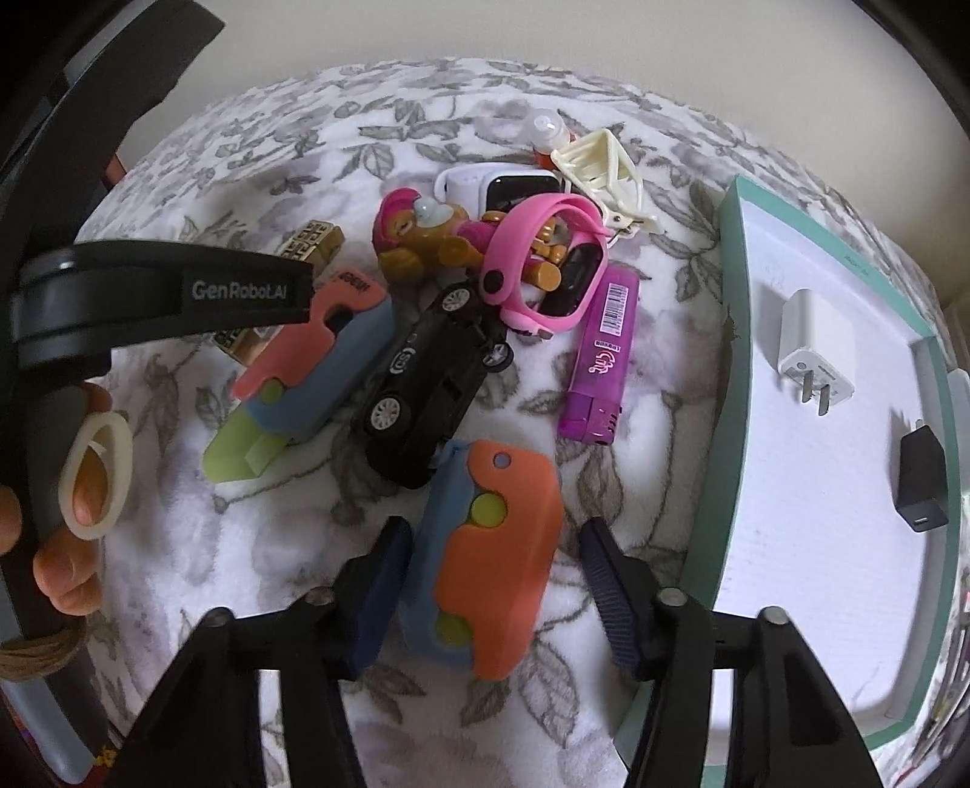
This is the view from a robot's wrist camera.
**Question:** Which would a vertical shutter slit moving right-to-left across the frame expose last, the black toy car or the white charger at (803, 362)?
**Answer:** the black toy car

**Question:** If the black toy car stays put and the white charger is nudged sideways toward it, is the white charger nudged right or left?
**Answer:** left

